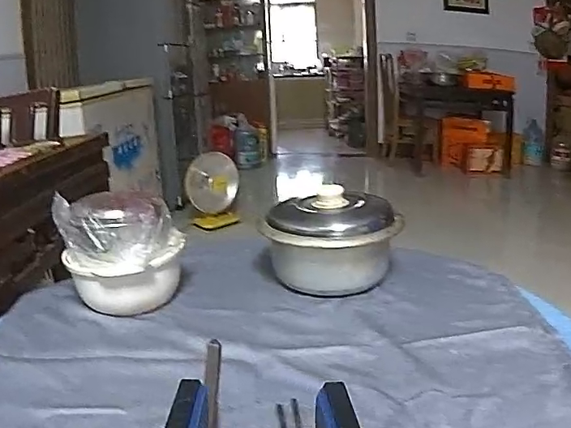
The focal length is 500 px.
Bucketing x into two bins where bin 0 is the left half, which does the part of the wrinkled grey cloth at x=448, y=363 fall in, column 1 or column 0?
Column 1.
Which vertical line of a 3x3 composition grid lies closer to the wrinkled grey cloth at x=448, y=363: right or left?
Right.
